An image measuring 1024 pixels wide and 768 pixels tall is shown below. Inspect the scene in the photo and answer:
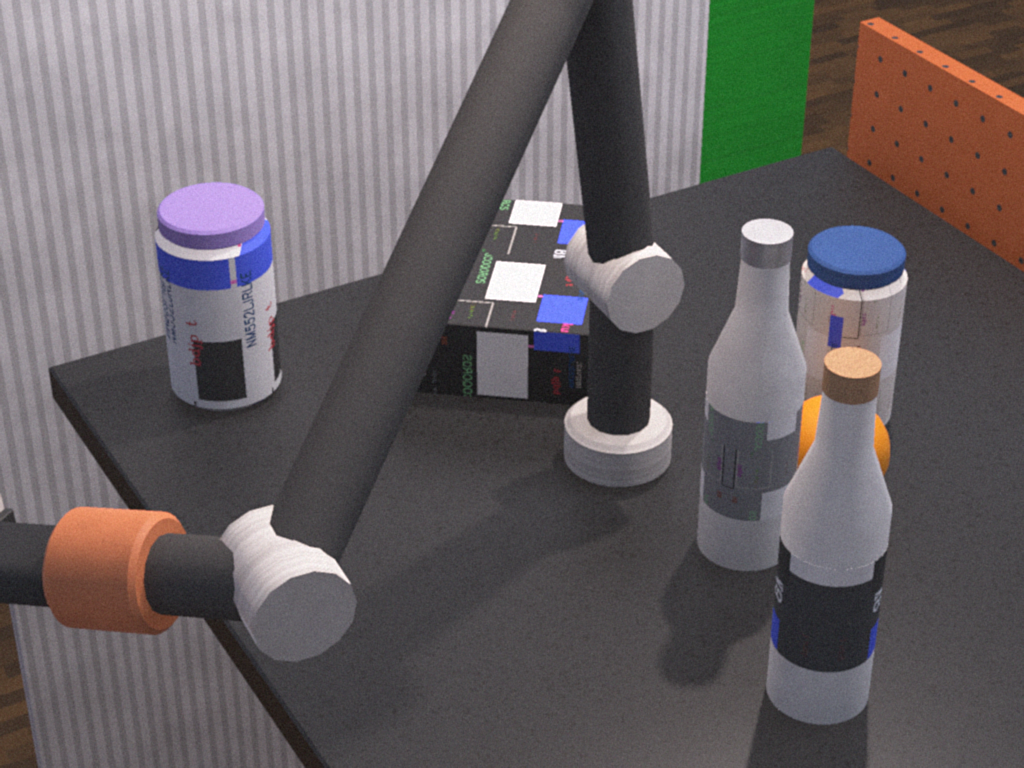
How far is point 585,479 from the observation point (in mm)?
1371

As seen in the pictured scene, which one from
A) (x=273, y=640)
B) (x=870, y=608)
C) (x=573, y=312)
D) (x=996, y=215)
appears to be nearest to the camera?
(x=273, y=640)

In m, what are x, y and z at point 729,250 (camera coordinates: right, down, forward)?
(0.175, -0.108, 1.637)

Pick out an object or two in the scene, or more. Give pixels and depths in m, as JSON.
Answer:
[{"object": "bottle", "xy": [832, 554], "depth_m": 1.109}]

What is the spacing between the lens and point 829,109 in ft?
12.380

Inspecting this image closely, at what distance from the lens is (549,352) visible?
1429 millimetres

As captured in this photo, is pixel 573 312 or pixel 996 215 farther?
pixel 996 215

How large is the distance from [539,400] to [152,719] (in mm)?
741

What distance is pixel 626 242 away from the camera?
127.6 cm

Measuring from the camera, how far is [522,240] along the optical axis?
1.527 meters

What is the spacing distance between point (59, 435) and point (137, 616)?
0.771 m

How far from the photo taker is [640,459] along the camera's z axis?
53.34 inches

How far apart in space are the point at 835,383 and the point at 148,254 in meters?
0.836

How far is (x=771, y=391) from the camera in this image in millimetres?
1220

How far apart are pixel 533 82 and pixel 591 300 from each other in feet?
0.737

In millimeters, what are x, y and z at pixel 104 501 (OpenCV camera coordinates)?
(-371, 107, 1847)

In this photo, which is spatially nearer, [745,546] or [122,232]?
[745,546]

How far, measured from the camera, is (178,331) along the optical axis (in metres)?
1.413
